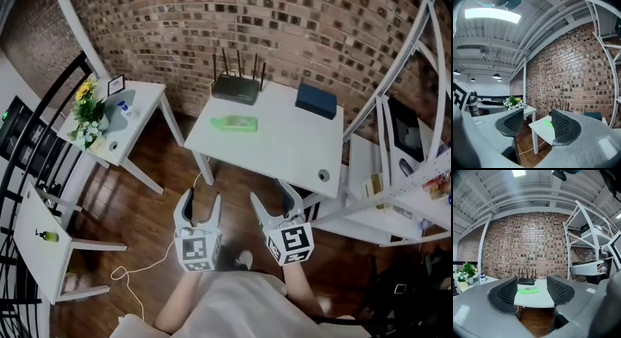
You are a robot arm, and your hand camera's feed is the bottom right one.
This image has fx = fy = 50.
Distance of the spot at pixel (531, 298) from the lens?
37.5 cm
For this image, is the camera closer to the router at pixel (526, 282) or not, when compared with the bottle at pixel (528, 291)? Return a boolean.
False
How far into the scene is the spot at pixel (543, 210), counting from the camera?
104.2 cm
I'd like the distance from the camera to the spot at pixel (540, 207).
105.1 cm
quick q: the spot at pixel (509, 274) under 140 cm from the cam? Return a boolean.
True
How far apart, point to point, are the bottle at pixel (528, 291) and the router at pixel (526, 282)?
20.6 cm
